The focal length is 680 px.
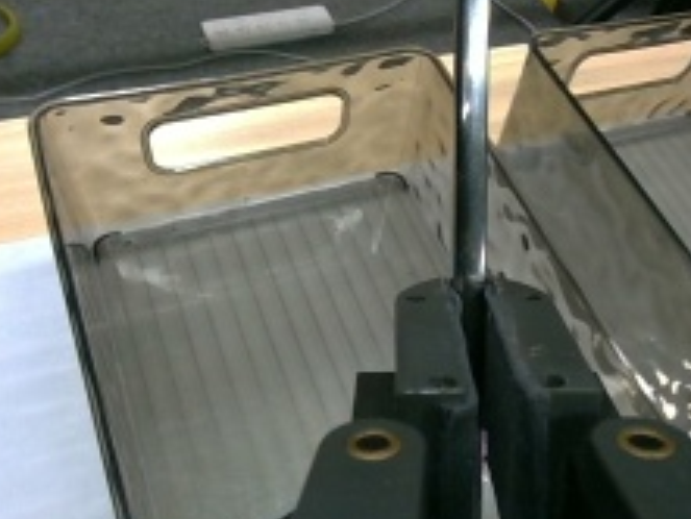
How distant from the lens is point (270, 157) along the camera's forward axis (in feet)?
1.01

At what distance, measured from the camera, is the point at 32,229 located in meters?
0.33

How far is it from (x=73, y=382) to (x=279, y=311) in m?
0.08

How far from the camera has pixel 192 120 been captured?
0.946 feet

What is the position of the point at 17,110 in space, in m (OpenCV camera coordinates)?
(-0.541, -0.245, 1.193)

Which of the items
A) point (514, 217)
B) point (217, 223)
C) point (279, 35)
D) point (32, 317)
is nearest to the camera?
point (514, 217)

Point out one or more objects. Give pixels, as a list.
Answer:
- rod (470, 85)

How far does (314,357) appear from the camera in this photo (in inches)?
11.00

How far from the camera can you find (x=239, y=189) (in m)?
0.32

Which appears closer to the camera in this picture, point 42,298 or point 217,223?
point 42,298

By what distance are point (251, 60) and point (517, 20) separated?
0.57m

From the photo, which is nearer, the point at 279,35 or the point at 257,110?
the point at 257,110

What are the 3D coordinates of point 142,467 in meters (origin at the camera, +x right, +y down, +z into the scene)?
(-0.072, 0.075, 0.249)

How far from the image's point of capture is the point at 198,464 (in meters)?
0.25

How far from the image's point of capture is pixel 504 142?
1.101 feet

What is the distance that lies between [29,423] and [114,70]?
112.8 centimetres

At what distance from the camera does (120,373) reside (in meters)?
0.27

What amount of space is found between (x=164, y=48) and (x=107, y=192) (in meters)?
1.11
